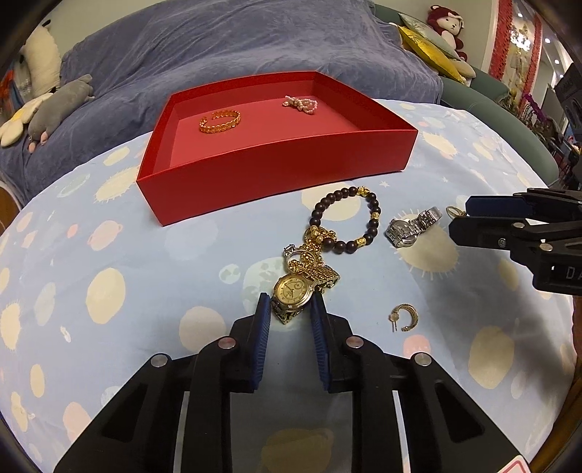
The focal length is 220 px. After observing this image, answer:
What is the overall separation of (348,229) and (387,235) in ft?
0.101

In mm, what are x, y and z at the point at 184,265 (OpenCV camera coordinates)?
(-74, 14, 142)

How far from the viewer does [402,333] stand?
0.384 ft

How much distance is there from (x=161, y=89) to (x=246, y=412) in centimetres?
85.7

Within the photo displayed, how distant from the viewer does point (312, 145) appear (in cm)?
15.3

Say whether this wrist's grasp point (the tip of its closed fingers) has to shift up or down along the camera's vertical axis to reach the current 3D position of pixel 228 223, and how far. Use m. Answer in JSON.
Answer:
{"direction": "up", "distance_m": 0.050}

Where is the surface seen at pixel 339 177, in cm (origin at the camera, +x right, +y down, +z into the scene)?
(4.1, -5.9, 19.0)

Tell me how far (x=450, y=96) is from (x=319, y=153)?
1.233 meters

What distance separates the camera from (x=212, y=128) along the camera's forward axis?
24.6 cm

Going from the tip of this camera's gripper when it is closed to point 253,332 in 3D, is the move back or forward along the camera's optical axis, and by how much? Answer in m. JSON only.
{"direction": "back", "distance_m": 0.043}

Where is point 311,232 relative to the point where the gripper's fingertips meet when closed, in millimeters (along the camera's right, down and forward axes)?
(13, -43, 21)

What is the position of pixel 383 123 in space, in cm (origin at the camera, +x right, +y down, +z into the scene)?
(10.0, -13.4, 20.9)

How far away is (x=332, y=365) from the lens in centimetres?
7.0

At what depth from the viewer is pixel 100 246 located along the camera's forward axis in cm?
14.8

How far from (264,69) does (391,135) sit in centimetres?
69.6

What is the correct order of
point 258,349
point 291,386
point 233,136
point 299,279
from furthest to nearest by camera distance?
point 233,136 > point 299,279 > point 291,386 > point 258,349

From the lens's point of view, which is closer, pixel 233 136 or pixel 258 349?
pixel 258 349

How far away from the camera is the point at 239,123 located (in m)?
0.265

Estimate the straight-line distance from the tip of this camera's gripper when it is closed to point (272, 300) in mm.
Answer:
14

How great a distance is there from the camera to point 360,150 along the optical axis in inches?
6.71

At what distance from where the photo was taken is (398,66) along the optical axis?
2.408ft

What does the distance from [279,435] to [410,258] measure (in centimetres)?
14.3

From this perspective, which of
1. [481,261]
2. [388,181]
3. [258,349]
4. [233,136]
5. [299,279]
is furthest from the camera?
[233,136]

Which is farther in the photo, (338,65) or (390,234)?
(338,65)

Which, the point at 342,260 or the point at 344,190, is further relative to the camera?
the point at 344,190

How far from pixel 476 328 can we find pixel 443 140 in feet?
1.001

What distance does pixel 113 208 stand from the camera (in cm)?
17.5
